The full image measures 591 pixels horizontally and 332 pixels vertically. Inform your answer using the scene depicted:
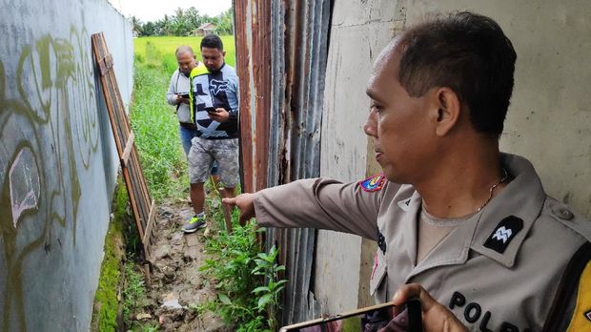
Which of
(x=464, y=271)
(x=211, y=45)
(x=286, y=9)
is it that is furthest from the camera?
(x=211, y=45)

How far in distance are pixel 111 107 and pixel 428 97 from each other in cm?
403

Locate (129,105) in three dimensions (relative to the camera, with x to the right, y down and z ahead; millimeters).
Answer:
(-3658, -1331, 9562)

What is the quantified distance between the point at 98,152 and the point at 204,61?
55.1 inches

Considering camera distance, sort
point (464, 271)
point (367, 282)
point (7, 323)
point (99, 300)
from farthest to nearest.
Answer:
point (99, 300)
point (367, 282)
point (7, 323)
point (464, 271)

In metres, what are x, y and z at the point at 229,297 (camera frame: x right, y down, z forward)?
(-0.57, 1.12, 3.72)

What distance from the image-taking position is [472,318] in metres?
0.92

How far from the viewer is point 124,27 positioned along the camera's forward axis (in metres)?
11.5

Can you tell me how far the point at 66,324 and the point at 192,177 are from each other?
2.67 m

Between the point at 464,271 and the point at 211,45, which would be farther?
the point at 211,45

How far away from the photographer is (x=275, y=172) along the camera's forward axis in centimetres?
304

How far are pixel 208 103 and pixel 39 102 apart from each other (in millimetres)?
2400

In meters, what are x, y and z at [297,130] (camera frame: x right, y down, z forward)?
(0.01, -0.21, 2.61)

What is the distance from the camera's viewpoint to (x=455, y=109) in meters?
0.99

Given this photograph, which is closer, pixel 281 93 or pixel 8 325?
pixel 8 325

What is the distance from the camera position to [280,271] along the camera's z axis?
3113 mm

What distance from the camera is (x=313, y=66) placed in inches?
92.7

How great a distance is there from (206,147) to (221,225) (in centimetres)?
94

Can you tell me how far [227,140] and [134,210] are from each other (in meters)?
1.18

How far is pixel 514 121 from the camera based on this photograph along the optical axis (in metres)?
1.18

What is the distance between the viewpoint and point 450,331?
2.61 feet

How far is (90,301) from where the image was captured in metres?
2.92

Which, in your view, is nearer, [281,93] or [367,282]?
[367,282]
